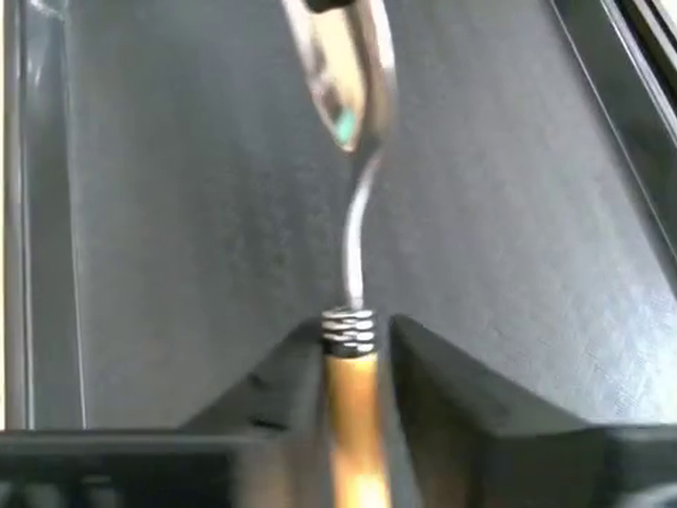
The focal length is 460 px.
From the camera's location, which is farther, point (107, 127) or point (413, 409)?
point (107, 127)

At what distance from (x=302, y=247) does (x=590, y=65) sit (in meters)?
0.23

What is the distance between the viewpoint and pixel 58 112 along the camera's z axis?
0.23 metres

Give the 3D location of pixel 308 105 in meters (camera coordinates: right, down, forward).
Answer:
(-0.017, -0.084, 0.259)

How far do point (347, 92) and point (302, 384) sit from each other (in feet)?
0.21

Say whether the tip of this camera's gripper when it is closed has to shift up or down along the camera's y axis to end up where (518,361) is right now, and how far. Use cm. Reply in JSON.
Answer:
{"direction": "down", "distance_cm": 3.5}

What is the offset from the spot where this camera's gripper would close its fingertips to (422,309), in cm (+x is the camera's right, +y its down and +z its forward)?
(3.6, 0.9, 12.1)

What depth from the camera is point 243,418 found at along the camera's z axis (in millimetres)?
59

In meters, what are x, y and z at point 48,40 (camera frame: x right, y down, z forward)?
(-0.158, -0.116, 0.240)

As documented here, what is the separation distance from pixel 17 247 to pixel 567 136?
299mm

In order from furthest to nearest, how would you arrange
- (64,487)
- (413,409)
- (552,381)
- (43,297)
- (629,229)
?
(629,229)
(552,381)
(43,297)
(413,409)
(64,487)

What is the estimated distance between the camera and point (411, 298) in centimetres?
23.1

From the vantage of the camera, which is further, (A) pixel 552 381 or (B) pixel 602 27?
(B) pixel 602 27

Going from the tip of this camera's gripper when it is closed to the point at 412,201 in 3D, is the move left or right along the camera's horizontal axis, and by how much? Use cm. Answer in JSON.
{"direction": "right", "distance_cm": 3.4}

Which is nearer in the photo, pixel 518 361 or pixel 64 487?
pixel 64 487

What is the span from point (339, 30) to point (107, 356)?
0.565 ft

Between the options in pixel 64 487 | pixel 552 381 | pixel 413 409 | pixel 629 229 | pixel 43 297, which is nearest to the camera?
pixel 64 487

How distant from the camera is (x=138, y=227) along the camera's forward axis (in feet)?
0.72

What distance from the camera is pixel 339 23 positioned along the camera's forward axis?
94 mm

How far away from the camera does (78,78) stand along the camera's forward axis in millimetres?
241

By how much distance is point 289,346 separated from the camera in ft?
0.28

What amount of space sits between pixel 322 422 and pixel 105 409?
147mm

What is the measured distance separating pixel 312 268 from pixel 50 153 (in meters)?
0.14

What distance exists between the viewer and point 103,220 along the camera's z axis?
0.22 metres

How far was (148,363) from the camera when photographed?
201 mm

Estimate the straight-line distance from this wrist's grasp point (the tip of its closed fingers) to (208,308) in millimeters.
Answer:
124

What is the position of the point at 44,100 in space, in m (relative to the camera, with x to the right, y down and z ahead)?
(-0.151, -0.079, 0.227)
